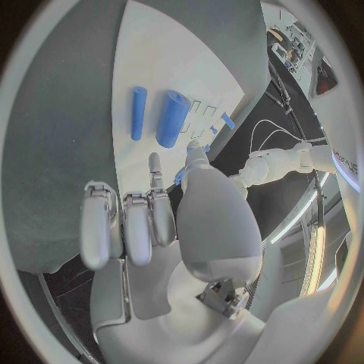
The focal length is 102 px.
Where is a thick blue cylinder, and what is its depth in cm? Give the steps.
Pixel: (172, 118)
Edge pixels: (160, 115), (183, 124)
Span in the image = √((183 − 160)² + (124 − 115)²) = 25 px
True span ≈ 3.0 cm
Distance = focal length × true span / span in the image = 102 × 3.0 / 25 = 12.2 cm
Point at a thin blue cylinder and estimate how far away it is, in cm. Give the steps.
Pixel: (139, 113)
Edge pixels: (137, 140), (140, 87)
Span in the image = √((140 − 137)² + (140 − 87)²) = 53 px
True span ≈ 5.0 cm
Distance = focal length × true span / span in the image = 102 × 5.0 / 53 = 9.6 cm
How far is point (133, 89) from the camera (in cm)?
8.0
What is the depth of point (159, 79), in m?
0.089
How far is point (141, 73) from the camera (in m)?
0.072
